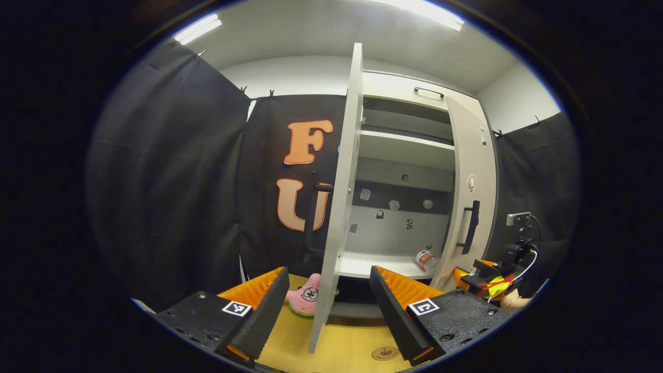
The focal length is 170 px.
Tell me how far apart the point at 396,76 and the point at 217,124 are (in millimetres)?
923

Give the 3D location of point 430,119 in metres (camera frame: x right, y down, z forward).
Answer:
(0.391, -0.308, 0.512)

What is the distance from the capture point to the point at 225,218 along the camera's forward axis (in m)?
0.76

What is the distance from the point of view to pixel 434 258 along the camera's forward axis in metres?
0.42

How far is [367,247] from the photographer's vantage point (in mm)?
700

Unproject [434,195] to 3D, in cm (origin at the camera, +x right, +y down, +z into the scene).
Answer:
(48.9, 3.2, 67.2)

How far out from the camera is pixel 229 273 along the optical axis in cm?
71.9

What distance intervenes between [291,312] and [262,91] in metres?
1.66

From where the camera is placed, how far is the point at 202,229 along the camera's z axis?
614mm

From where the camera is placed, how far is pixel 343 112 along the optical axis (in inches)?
36.58

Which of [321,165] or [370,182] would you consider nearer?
[370,182]

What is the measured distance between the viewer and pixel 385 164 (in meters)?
0.71

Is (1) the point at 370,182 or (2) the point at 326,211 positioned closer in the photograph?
(1) the point at 370,182

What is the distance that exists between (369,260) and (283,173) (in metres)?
0.70

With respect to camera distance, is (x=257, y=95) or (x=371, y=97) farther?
(x=257, y=95)

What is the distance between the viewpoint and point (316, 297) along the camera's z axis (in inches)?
20.33

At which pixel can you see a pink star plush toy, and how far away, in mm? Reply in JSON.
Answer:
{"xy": [305, 296], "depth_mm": 520}

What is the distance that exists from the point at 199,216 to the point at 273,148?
62.3cm

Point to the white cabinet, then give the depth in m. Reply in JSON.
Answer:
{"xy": [409, 150], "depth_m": 0.523}
